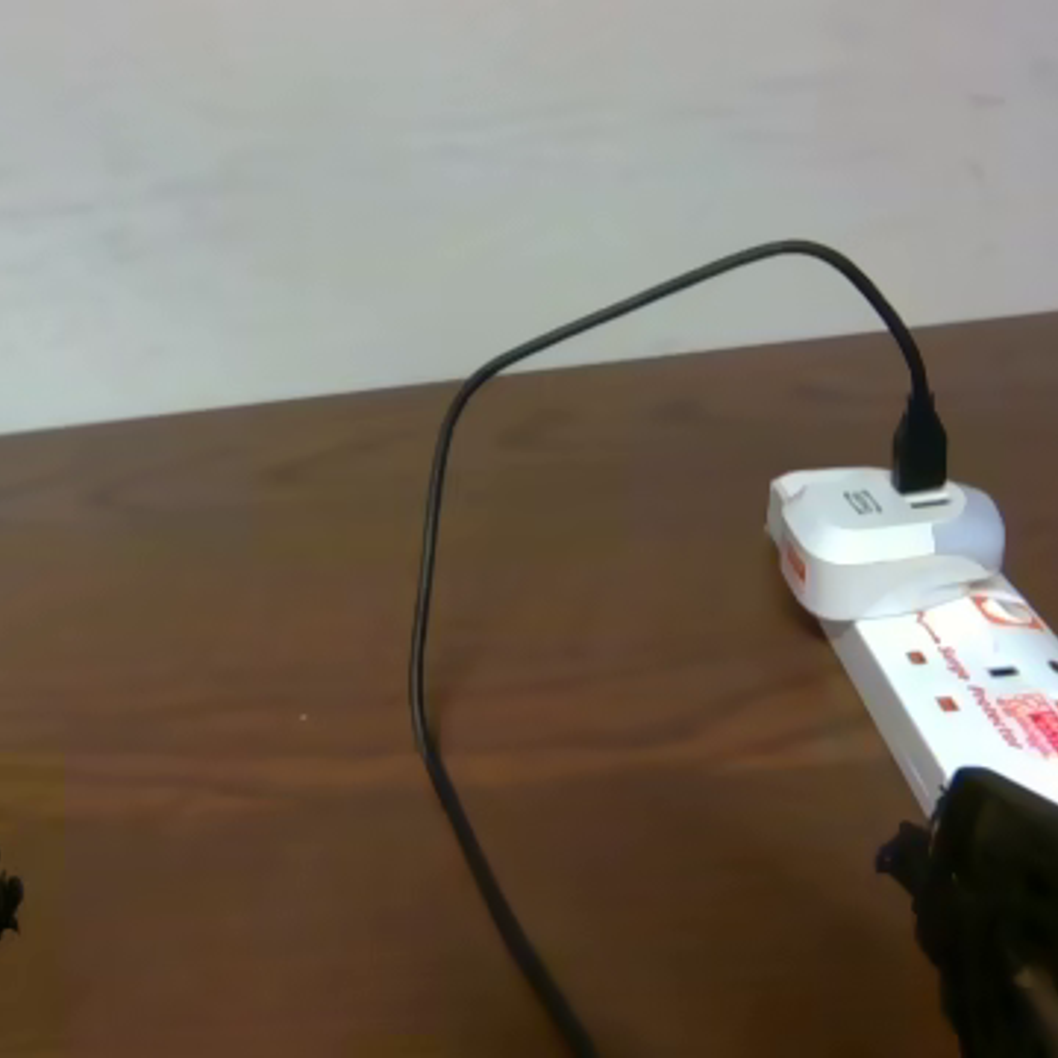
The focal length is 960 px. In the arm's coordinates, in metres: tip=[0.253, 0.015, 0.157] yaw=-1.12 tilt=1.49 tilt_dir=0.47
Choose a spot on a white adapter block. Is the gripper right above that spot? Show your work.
White adapter block: at (980, 692)
Going straight down, the gripper lands: below the image
Error right in the image ≈ 0.149 m
Error up in the image ≈ 0.169 m
Image right, in the arm's axes = (cos(yaw), sin(yaw)) = (cos(-1.12), sin(-1.12)) = (0.436, -0.900)
Image up, in the arm's axes = (-sin(yaw), cos(yaw)) = (0.900, 0.436)
Move = error right × image right + error up × image up = 0.149 × (0.436, -0.900) + 0.169 × (0.900, 0.436) = (0.217, -0.060) m
Target = tip + move = (0.253, 0.015) + (0.217, -0.060) = (0.470, -0.045) m
Length of the move = √(0.217² + (-0.060)²) = 0.225 m
Lined up (within 0.02 m)? 0.225 ≥ 0.02, so no
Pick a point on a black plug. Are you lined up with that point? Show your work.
Black plug: at (921, 445)
Going straight down, the gripper lands: below the image
Error right in the image ≈ 0.157 m
Error up in the image ≈ 0.240 m
Image right, in the arm's axes = (cos(yaw), sin(yaw)) = (cos(-1.12), sin(-1.12)) = (0.436, -0.900)
Image up, in the arm's axes = (-sin(yaw), cos(yaw)) = (0.900, 0.436)
Move = error right × image right + error up × image up = 0.157 × (0.436, -0.900) + 0.240 × (0.900, 0.436) = (0.284, -0.037) m
Target = tip + move = (0.253, 0.015) + (0.284, -0.037) = (0.537, -0.022) m
Length of the move = √(0.284² + (-0.037)²) = 0.286 m
Lined up (within 0.02 m)? 0.286 ≥ 0.02, so no
